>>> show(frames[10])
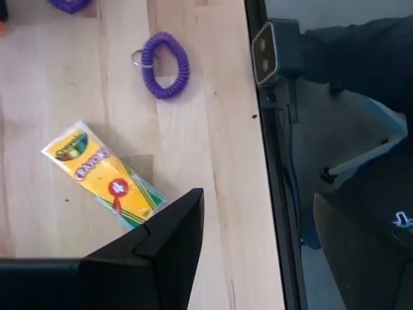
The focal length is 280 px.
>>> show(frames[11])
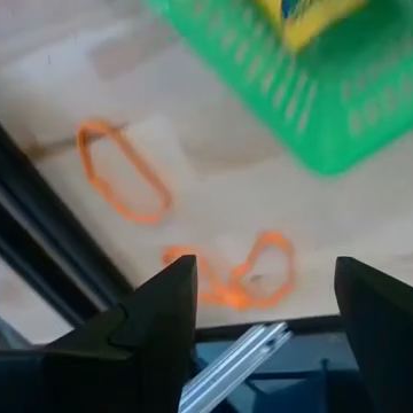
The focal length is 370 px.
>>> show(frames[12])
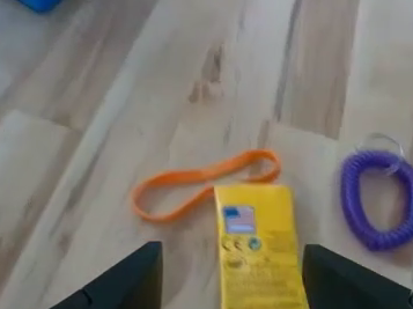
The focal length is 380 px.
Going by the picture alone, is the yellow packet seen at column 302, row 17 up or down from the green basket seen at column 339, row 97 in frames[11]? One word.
Up.
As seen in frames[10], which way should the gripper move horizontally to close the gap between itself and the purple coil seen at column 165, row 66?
Left.
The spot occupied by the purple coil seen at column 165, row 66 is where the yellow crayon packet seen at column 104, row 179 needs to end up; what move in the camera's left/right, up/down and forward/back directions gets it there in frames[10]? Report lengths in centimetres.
Right: 3.9 cm, up: 10.1 cm, forward: 3.7 cm.
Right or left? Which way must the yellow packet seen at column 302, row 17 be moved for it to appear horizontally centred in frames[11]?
Left.
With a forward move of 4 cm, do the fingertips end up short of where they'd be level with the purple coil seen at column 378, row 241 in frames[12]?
Yes.
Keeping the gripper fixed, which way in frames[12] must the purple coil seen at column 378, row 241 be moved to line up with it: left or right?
Left.
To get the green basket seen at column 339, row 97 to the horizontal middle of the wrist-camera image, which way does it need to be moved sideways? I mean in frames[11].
Left.
